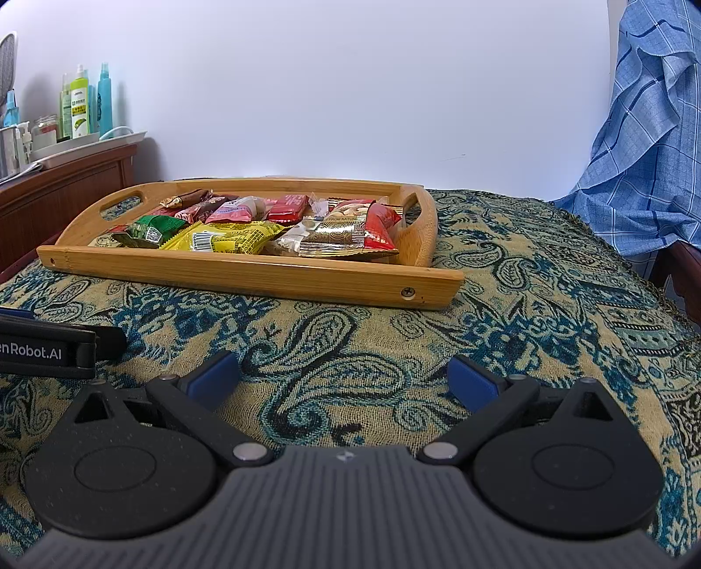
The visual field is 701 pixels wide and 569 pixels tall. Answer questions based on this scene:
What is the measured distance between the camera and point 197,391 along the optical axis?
0.302ft

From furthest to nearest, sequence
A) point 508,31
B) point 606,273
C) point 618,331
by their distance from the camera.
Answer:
point 508,31 → point 606,273 → point 618,331

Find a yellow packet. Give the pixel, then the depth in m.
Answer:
(225, 240), 0.217 m

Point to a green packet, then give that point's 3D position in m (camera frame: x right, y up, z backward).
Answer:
[149, 230], at (-0.161, 0.040, -0.230)

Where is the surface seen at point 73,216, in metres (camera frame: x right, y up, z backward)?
(-0.488, 0.111, -0.424)

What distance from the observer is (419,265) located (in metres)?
0.20

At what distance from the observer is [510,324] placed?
0.18 meters

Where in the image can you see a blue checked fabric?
(649, 153)

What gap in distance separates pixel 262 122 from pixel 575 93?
2.148ft

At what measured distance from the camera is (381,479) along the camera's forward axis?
4.9 centimetres

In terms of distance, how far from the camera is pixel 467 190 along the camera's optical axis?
1.820ft

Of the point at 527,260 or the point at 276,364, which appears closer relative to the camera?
the point at 276,364

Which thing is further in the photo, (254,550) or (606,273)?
(606,273)

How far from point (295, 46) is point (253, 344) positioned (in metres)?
0.59

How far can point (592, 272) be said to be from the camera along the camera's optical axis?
0.867 ft

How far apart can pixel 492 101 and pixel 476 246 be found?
41.5cm

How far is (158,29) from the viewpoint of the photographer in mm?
486

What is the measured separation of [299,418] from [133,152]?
2.274 feet

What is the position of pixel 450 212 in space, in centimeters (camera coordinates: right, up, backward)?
(13.1, 8.4, -39.2)

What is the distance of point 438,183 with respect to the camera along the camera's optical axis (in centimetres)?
60.7

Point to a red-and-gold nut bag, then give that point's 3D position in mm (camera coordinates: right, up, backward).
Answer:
[351, 234], at (3, 29, -211)
